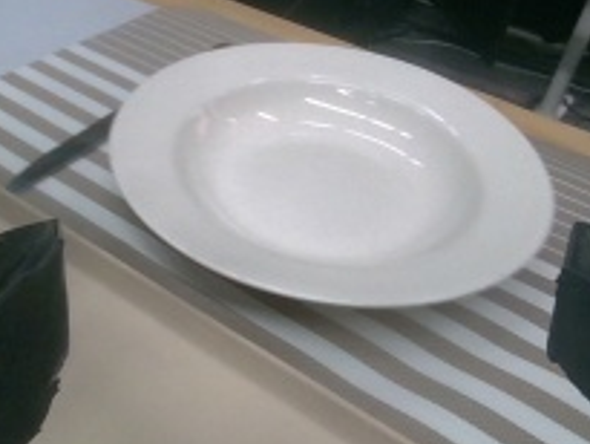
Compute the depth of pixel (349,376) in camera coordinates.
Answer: About 9.8in from the camera.
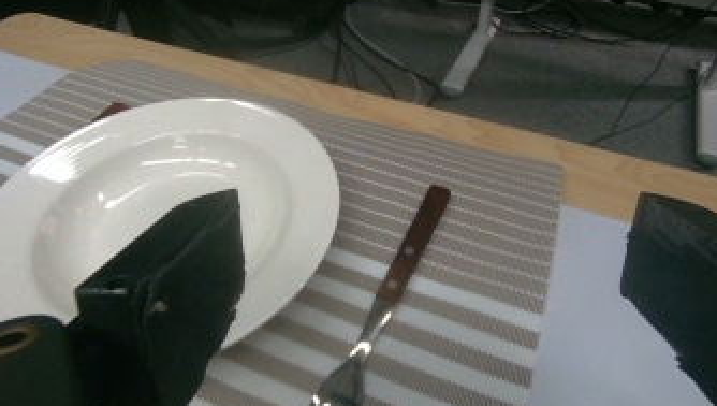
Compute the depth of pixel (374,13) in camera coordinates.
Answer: About 71.0in from the camera.
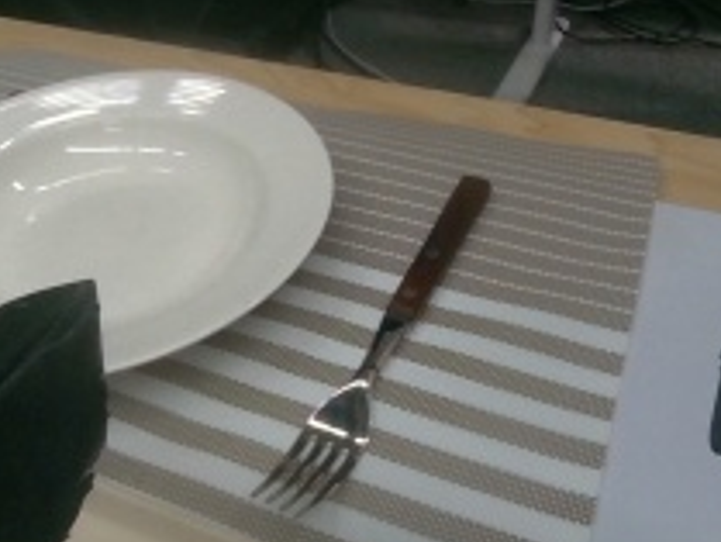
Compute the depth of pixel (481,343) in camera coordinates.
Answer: About 12.0in from the camera.
